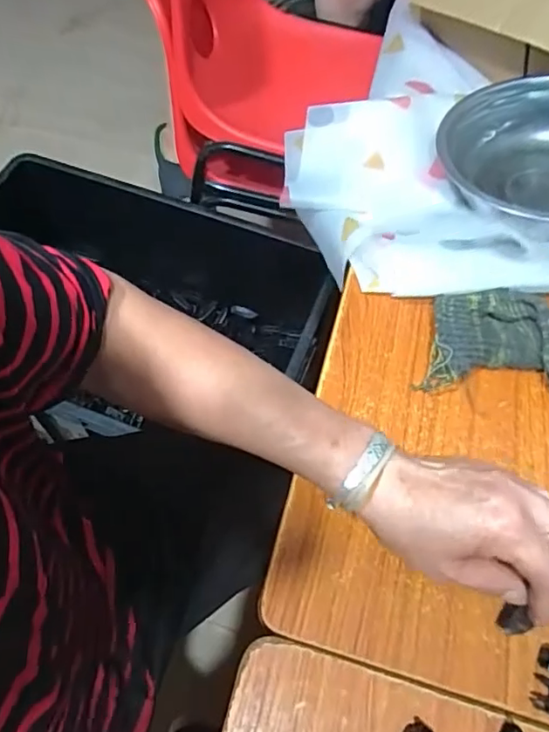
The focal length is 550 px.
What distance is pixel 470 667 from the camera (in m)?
0.351

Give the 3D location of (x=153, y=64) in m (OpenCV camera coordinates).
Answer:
(-0.332, -0.821, 1.493)

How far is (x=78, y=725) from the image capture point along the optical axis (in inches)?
13.33

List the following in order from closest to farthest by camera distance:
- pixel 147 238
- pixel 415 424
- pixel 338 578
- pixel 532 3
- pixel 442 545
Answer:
1. pixel 442 545
2. pixel 338 578
3. pixel 415 424
4. pixel 532 3
5. pixel 147 238

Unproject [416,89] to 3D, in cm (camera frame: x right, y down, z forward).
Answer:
(15.6, -30.6, 62.2)

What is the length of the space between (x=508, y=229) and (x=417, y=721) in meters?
0.381

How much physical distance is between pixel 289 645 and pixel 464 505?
0.141m

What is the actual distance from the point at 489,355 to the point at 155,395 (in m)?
0.264

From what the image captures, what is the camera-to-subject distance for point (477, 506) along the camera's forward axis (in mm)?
318

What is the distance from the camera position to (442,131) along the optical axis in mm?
539

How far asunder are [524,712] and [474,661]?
36 mm

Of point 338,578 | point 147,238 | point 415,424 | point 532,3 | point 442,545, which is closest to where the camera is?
point 442,545

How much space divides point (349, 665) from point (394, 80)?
60.1cm

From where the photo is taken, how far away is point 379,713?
33.3 cm

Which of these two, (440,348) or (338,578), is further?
(440,348)

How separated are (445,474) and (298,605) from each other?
12.8 centimetres

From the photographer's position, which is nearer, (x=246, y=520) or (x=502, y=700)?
(x=502, y=700)

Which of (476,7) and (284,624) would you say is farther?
(476,7)

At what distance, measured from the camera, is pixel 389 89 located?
64.1 cm

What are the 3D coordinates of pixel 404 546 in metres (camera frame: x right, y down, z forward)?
(0.077, 0.109, 0.334)

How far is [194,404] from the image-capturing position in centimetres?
35.6

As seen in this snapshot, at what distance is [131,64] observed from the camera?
154.0 centimetres

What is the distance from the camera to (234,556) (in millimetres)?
465
